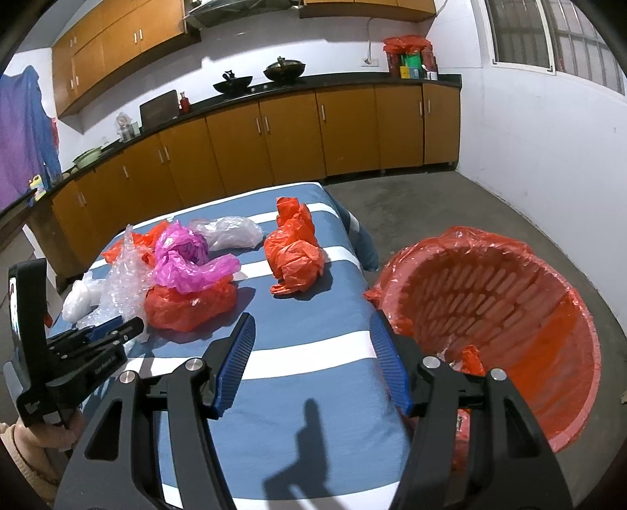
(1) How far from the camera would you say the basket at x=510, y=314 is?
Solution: 26.9 centimetres
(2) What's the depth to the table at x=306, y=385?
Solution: 16.8 centimetres
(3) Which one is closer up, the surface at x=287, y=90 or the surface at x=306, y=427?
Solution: the surface at x=306, y=427
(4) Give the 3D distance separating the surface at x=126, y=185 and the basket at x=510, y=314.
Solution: 226.0 centimetres
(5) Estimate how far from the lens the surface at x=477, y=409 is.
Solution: 5.6 centimetres
